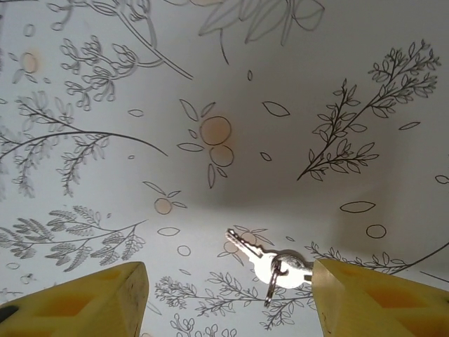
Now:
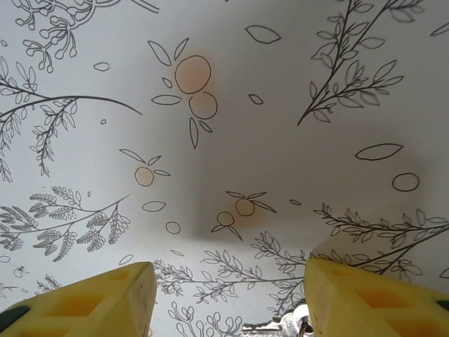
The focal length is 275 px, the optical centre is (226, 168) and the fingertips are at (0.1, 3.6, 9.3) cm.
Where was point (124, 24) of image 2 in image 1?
[161, 83]
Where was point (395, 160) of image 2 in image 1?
[369, 214]
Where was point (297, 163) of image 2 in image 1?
[294, 209]
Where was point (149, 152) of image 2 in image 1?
[170, 186]
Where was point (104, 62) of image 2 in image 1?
[138, 110]
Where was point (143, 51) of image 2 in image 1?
[174, 106]
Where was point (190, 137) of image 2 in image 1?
[207, 179]
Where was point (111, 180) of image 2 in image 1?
[132, 206]
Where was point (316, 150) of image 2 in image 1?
[310, 201]
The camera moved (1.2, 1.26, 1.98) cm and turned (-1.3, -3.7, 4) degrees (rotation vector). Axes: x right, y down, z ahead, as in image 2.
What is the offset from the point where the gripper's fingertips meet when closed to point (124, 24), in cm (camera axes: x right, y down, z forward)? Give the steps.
Same point in image 1: (161, 83)
Lens distortion: small
Corrected for the turn = (161, 83) rotated by (1.3, 3.7, -4) degrees = (173, 81)
Disparity in y = 81 − 24 = 57 px
Pixels from centre = 81 − 168 = -87 px
Depth = (focal length × move down − pixels from centre × move ahead) ÷ disparity = (275 × 1.26 − (-87) × 1.98) ÷ 57 = (346.5 − (-172.26)) ÷ 57 = 518.76 ÷ 57 = 9.1 cm
Right of the camera = (x − centre x) × depth ÷ focal length = (124 − 226) × 9.1 ÷ 275 = -3.4 cm
Down from the camera = (y − centre y) × depth ÷ focal length = (24 − 168) × 9.1 ÷ 275 = -4.8 cm
Offset = (right, down, depth) − fingertips = (-3.4, -4.8, 9.1) − (0.1, 3.6, 9.3) = (-3.5, -8.4, -0.2) cm
If I closed now, would that point be between the fingertips? no
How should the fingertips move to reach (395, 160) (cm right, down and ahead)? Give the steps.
Same point in image 1: (369, 214)
Lens distortion: small
Corrected for the turn = (369, 214) rotated by (1.3, 3.7, -4) degrees = (395, 198)
Disparity in y = 198 − 160 = 38 px
Pixels from centre = 198 − 168 = 30 px
Depth = (focal length × move down − pixels from centre × move ahead) ÷ disparity = (275 × 1.26 − 30 × 1.98) ÷ 38 = (346.5 − 59.4) ÷ 38 = 287.1 ÷ 38 = 7.6 cm
Right of the camera = (x − centre x) × depth ÷ focal length = (395 − 226) × 7.6 ÷ 275 = 4.7 cm
Down from the camera = (y − centre y) × depth ÷ focal length = (160 − 168) × 7.6 ÷ 275 = -0.2 cm
Offset = (right, down, depth) − fingertips = (4.7, -0.2, 7.6) − (0.1, 3.6, 9.3) = (4.6, -3.8, -1.7) cm
If I closed now, would that point be between the fingertips? no
